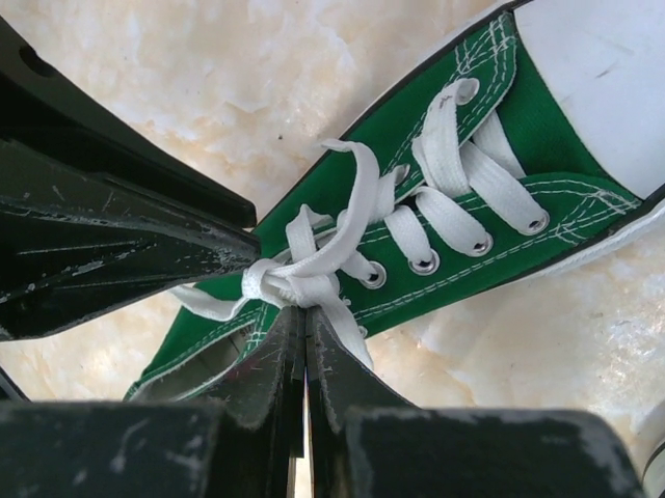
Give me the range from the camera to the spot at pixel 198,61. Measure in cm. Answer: 23.7
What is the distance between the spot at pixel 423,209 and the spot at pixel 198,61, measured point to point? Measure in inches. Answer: 6.5
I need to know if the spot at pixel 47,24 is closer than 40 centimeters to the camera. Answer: Yes.
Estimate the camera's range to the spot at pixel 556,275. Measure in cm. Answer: 17.9
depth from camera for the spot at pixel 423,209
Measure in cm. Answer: 14.1
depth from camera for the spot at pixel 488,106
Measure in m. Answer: 0.137
